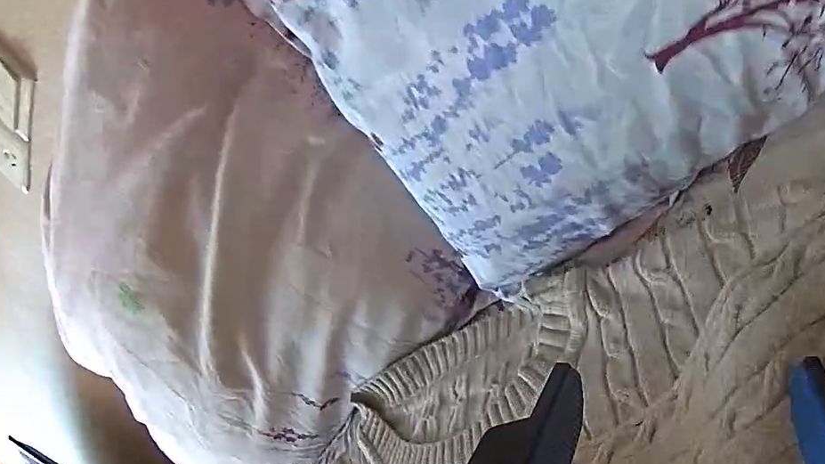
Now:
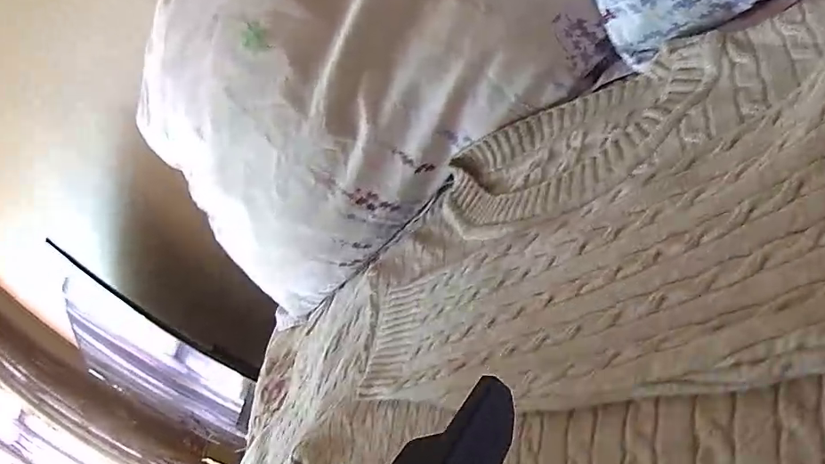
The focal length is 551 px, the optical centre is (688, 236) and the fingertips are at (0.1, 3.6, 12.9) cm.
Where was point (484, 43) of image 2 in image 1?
[342, 291]
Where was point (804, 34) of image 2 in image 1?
[671, 286]
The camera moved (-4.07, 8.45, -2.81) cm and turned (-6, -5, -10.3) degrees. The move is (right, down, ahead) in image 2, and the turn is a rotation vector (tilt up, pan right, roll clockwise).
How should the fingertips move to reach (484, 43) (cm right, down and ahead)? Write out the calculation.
In image 1: (342, 291)
Lens distortion: too large to triangulate
Depth by eye ≈ 29.1 cm
Right of the camera ≈ -11.9 cm
Down from the camera ≈ -11.2 cm
From the fingertips = (right, down, depth) − fingertips = (-11.9, -11.2, 29.1) − (0.1, 3.6, 12.9) = (-12.0, -14.8, 16.2) cm
Between the fingers? no
